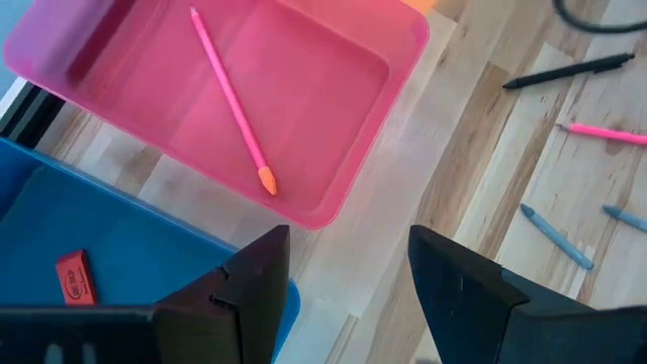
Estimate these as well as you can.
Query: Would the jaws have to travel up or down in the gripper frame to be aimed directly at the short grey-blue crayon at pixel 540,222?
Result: Go down.
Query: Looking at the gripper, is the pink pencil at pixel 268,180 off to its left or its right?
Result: Left, as far as I can tell.
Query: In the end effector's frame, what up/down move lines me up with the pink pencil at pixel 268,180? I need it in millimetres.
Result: It's 37 millimeters down.
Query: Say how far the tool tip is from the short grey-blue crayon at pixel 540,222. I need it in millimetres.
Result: About 276 millimeters straight-line.
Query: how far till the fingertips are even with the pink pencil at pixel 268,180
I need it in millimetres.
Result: 170 millimeters or so.
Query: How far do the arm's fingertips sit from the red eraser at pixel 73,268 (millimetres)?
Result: It's 269 millimeters.
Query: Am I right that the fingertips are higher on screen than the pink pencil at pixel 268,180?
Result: No.
